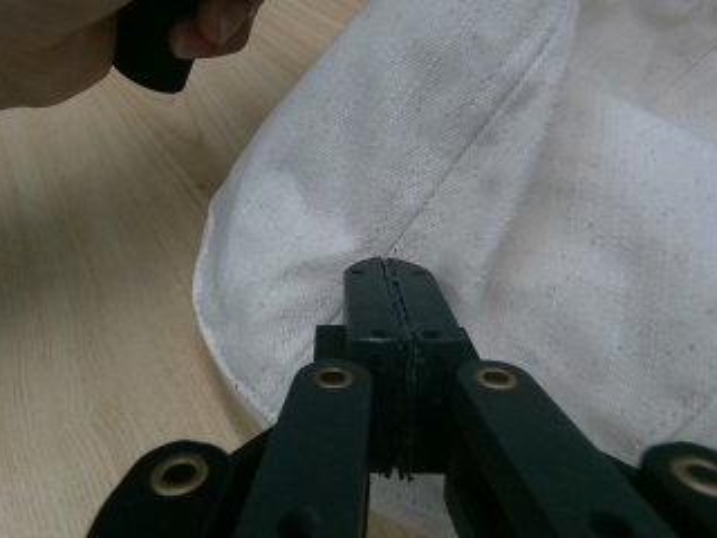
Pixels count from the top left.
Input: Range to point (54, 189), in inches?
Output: 8.0 inches.
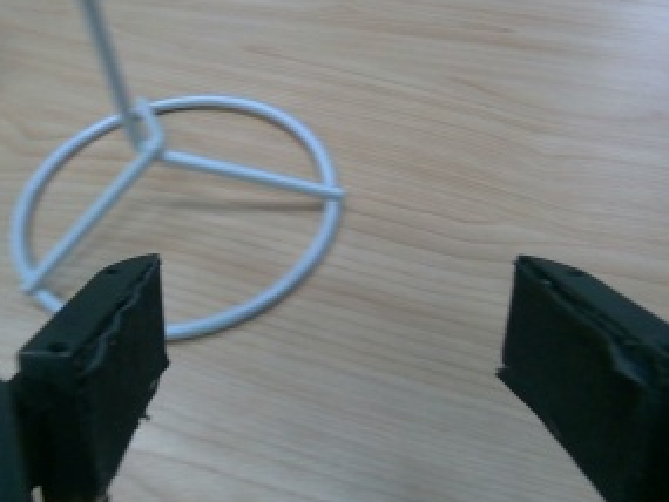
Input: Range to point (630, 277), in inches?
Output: 7.6 inches.
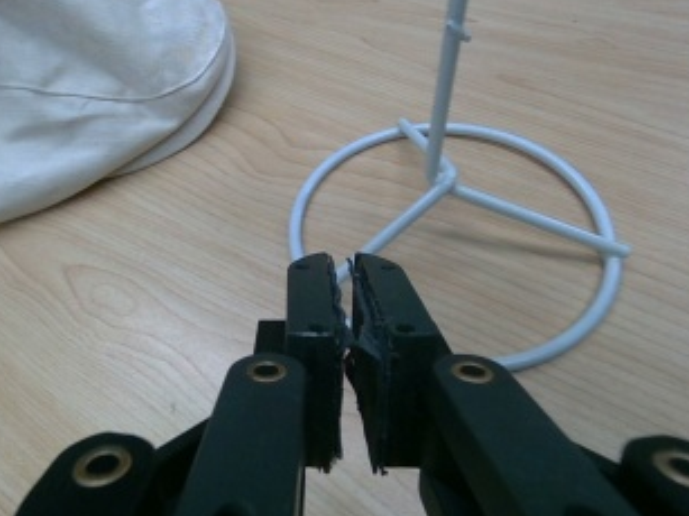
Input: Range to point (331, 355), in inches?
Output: 3.0 inches.
